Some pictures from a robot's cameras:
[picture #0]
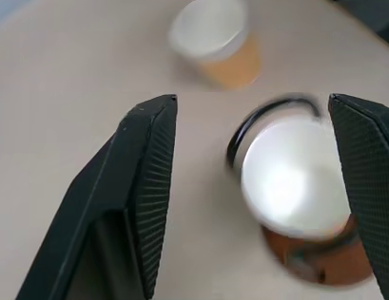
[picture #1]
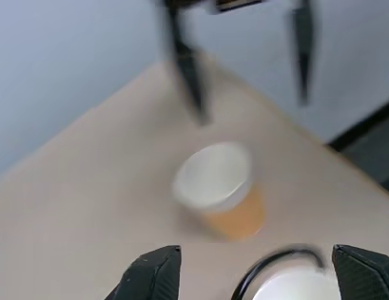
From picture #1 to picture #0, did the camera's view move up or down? down
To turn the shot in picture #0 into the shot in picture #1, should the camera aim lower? no
